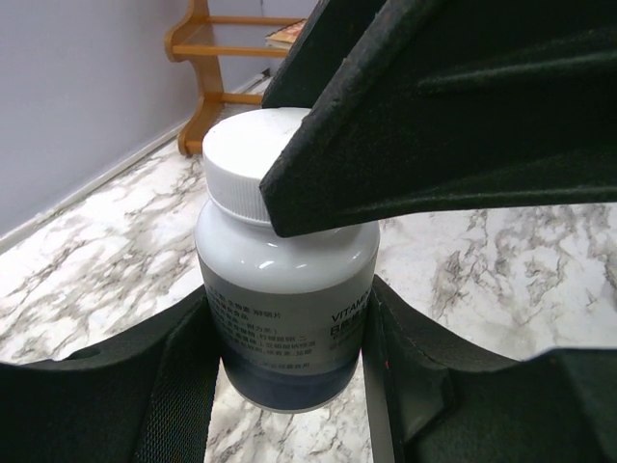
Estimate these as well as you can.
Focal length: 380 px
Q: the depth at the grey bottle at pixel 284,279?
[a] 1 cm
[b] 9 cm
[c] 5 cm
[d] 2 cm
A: b
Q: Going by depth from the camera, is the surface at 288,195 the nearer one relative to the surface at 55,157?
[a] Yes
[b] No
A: a
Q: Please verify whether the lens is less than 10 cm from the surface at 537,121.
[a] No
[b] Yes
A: b
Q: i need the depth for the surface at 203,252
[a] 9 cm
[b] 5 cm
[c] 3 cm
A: a
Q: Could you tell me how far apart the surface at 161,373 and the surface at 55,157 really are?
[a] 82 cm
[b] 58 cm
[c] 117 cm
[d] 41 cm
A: b
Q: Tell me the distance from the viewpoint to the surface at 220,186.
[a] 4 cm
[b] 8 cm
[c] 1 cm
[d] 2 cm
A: b
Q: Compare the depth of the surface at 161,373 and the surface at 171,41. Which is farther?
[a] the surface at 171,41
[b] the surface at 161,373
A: a
